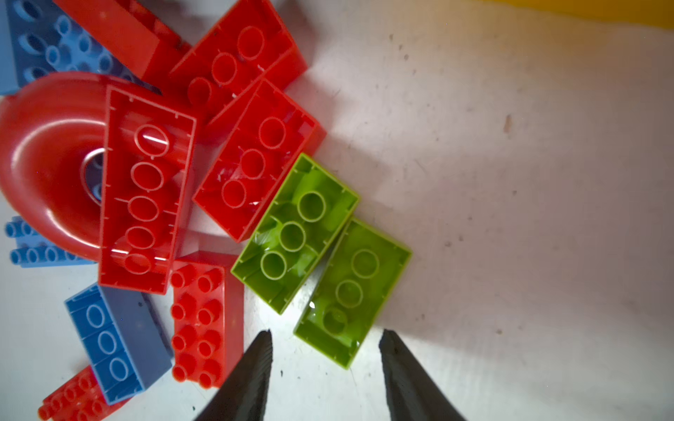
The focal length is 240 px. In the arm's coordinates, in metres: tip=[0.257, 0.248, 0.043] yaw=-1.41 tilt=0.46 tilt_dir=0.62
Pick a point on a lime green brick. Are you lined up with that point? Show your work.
Lime green brick: at (368, 260)
Going straight down, the gripper lands at: (339, 315)
Gap right in the image: about 0.014 m
Gap up in the image: about 0.027 m
Image right, in the arm's axes = (cos(yaw), sin(yaw)) = (cos(-1.41), sin(-1.41)) = (0.160, -0.987)
Image up, in the arm's axes = (-sin(yaw), cos(yaw)) = (0.987, 0.160)
Move = gap right * image right + gap up * image up = 0.014 * (0.160, -0.987) + 0.027 * (0.987, 0.160) = (0.029, -0.009) m
Target = tip + move = (0.257, 0.248) + (0.029, -0.009) = (0.286, 0.239) m
Length of the move = sqrt(0.029^2 + (-0.009)^2) = 0.030 m
Lined up (within 0.02 m)? 0.030 >= 0.02, so no
